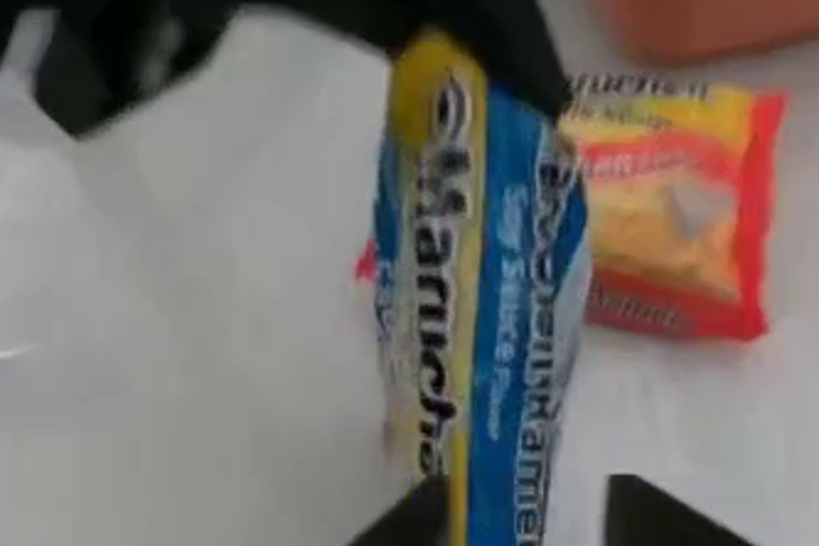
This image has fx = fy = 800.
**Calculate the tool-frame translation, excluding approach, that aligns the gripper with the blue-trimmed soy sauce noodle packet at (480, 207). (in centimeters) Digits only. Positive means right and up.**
(-0.4, 3.0)

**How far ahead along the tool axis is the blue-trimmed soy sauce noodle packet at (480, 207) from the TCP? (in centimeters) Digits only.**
6.4

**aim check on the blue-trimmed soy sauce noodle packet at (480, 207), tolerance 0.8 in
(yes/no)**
no

